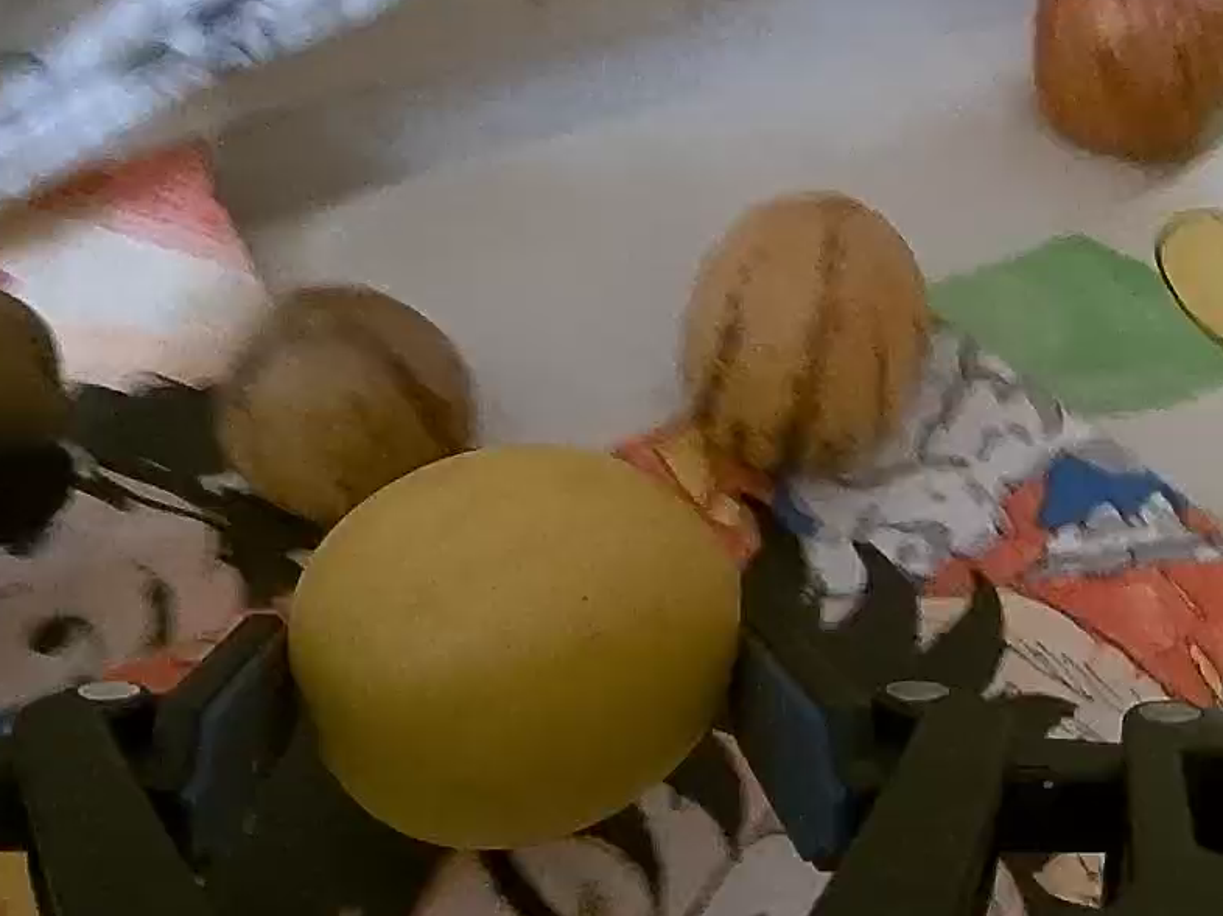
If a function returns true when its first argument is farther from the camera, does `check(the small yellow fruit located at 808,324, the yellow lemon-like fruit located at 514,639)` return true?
yes
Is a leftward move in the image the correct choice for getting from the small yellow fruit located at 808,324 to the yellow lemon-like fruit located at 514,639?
yes
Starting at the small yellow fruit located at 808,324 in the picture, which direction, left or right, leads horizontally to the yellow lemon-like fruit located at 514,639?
left
